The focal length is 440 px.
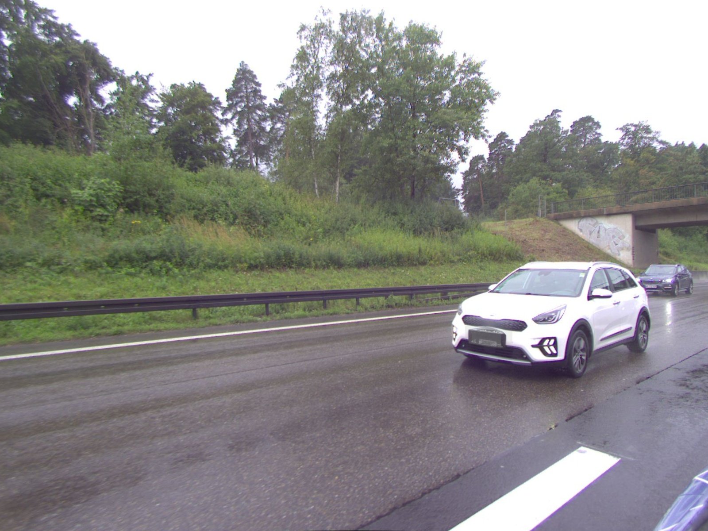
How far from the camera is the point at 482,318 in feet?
21.1

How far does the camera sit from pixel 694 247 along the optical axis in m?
56.5

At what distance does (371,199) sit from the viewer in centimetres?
2583

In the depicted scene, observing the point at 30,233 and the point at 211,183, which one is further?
the point at 211,183

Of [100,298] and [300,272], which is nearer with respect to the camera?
[100,298]

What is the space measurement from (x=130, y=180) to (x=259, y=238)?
5.05 metres

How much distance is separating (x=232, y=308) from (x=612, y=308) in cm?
916

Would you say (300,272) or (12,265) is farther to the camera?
(300,272)

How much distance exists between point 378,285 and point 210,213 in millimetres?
7184

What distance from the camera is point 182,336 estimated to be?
10.4 meters

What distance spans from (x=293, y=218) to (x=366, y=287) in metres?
6.30

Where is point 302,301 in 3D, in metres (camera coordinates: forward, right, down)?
(13.59, -1.61, 1.05)

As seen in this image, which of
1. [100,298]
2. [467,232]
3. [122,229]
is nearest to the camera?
[100,298]

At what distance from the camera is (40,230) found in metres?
12.9

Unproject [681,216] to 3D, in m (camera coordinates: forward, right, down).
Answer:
(33.23, 24.86, -3.57)

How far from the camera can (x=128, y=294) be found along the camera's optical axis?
11.2 meters

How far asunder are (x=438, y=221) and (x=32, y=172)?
18.2m

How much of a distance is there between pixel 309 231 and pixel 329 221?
6.14ft

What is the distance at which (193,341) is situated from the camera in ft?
35.1

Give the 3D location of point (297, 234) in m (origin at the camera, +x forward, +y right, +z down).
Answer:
(18.26, -2.36, -1.23)

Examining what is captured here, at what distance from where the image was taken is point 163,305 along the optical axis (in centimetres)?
1019

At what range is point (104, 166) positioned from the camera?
14.8 meters

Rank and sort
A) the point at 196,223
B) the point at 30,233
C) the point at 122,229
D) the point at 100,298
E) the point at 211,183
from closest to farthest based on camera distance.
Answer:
the point at 100,298
the point at 30,233
the point at 122,229
the point at 196,223
the point at 211,183
